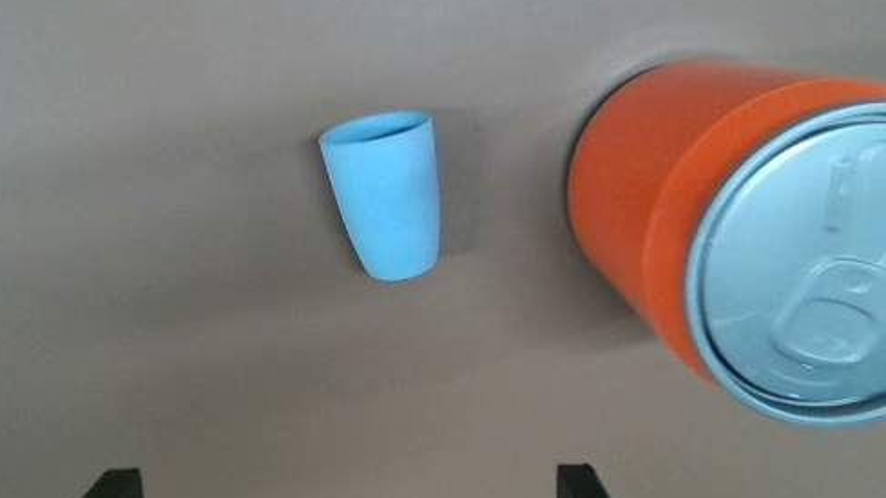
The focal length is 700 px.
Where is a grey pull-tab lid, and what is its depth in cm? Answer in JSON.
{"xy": [830, 265], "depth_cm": 33.4}
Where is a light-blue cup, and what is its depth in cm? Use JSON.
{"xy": [379, 156], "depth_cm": 45.0}
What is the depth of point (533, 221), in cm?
53.6
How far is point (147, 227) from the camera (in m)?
0.54
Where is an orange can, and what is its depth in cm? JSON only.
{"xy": [774, 210], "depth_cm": 32.7}
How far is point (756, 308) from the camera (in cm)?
34.1
